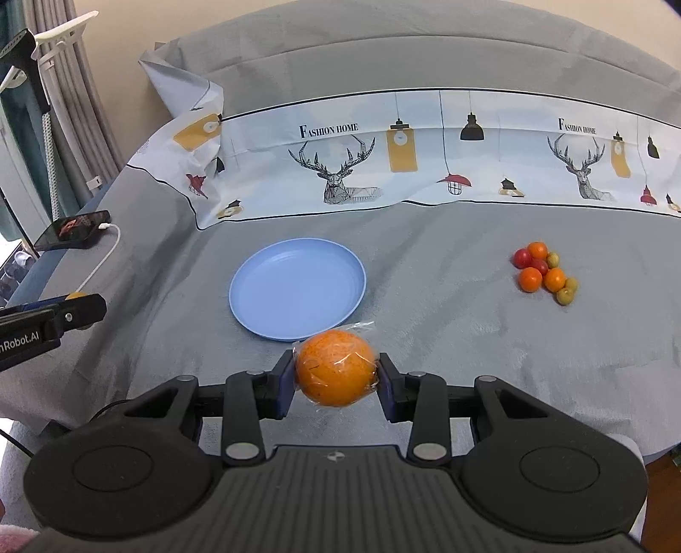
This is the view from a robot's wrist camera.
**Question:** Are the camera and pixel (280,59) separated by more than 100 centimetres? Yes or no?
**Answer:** No.

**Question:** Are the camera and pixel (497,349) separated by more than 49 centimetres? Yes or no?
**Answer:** No.

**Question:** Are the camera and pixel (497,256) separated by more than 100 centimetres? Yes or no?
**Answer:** No.

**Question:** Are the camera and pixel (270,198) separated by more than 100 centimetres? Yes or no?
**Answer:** No.

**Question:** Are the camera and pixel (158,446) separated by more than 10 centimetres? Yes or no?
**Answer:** No.

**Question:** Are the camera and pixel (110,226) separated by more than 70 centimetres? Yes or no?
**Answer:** No.

